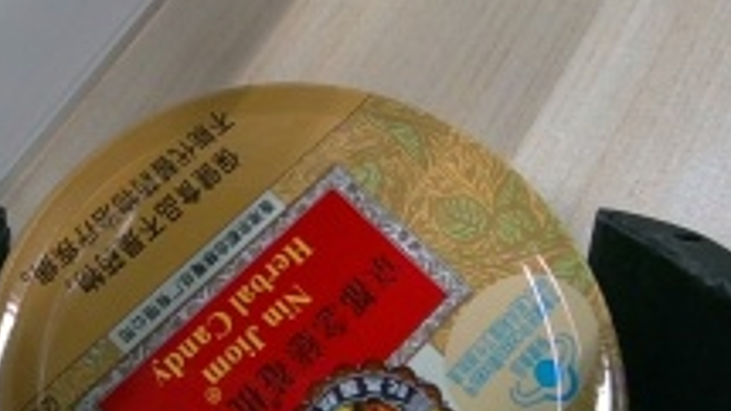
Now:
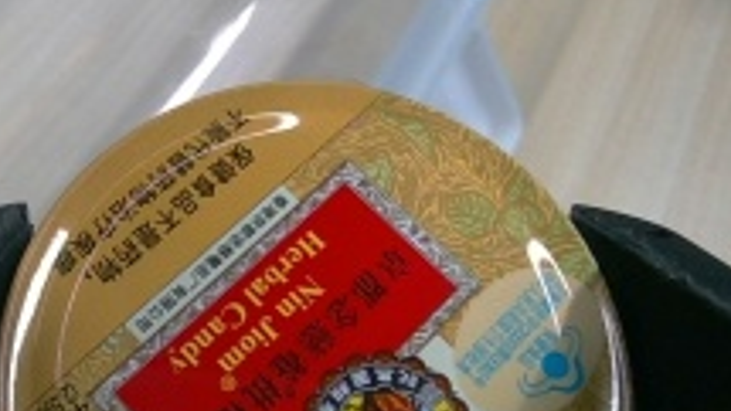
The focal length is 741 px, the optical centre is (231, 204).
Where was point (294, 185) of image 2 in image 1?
moved
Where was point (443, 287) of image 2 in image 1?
moved
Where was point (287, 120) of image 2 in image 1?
moved
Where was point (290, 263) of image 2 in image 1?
moved
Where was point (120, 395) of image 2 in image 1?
moved
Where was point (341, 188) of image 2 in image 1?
moved
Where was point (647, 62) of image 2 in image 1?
out of view
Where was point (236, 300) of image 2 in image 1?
moved
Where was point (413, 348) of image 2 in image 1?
moved
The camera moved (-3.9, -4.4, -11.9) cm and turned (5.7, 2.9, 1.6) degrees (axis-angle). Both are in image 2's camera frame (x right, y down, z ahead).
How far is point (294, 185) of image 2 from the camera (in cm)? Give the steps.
Match in image 1: it moved, so can't triangulate
Depth: about 8.3 cm
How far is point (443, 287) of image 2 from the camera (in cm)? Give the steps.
Match in image 1: it moved, so can't triangulate
Depth: about 8.0 cm
